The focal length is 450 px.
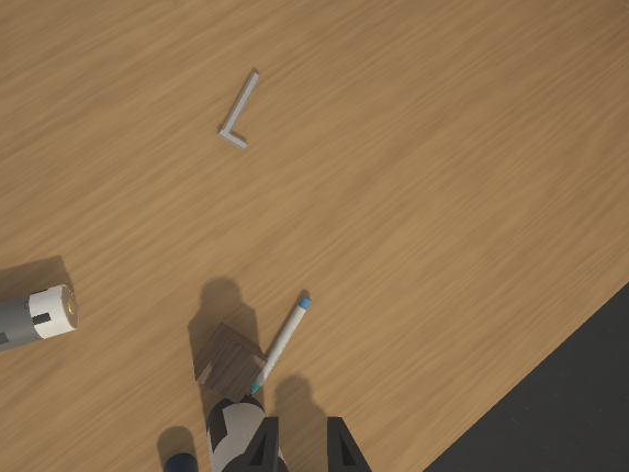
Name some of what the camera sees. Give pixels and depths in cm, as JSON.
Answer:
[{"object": "bottle", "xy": [234, 438], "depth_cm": 32.0}, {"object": "battery", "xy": [18, 321], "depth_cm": 29.5}, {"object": "hex key", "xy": [237, 113], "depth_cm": 34.6}, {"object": "pen", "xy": [281, 343], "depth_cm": 37.8}, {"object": "block", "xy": [228, 363], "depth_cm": 33.6}]

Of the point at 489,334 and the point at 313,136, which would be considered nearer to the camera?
the point at 313,136

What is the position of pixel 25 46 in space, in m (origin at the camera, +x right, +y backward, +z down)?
(-0.197, -0.305, -0.129)

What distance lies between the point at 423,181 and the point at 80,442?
351 mm

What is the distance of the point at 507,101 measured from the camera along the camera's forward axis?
16.75 inches

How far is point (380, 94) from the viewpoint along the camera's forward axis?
1.267ft

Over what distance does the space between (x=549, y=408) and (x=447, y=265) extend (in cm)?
164.2

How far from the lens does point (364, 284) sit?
0.404 m

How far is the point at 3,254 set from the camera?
12.46 inches

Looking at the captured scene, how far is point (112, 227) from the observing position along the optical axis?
33.6 cm

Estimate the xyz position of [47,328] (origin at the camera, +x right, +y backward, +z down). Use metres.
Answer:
(-0.178, -0.302, 0.062)

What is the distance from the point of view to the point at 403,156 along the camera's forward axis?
1.312 ft

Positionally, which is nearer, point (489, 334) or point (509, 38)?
point (509, 38)

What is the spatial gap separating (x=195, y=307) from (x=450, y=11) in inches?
13.21

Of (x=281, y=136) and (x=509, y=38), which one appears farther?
(x=509, y=38)

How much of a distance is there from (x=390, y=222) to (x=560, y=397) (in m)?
1.721

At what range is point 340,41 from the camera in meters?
0.370

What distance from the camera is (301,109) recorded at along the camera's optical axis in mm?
367
